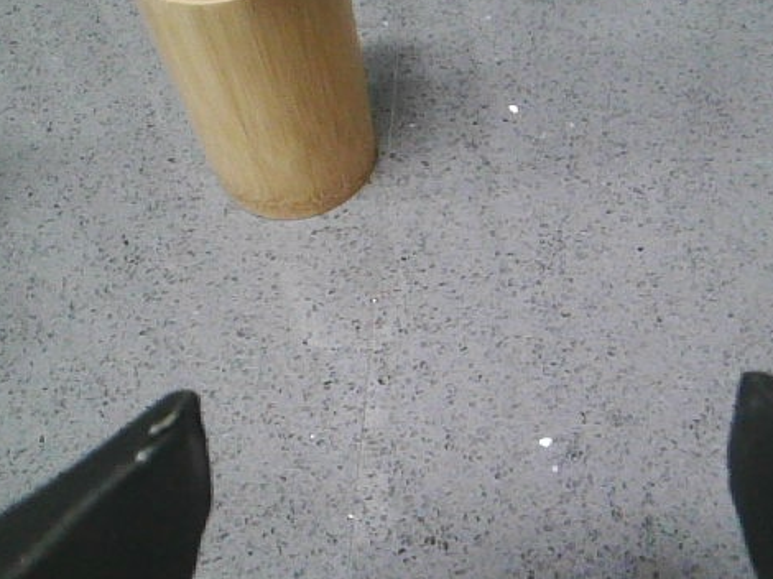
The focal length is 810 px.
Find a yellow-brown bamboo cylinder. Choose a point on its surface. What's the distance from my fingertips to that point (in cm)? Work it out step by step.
Where the fingertips would meet: at (484, 443), depth ~ 11.7 cm
Yellow-brown bamboo cylinder: at (255, 53), depth ~ 29.8 cm
Forward = object depth - fingertip depth = 29.8 - 11.7 = 18.1 cm
Right of the fingertips ~ -7.9 cm
Down from the fingertips ~ -9.3 cm
Distance = sqrt(forward**2 + right**2 + down**2) = sqrt(18.1**2 + (-7.9)**2 + (-9.3)**2) = 21.8 cm
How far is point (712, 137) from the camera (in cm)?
40.9
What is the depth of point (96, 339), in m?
0.350
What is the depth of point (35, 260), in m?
0.375
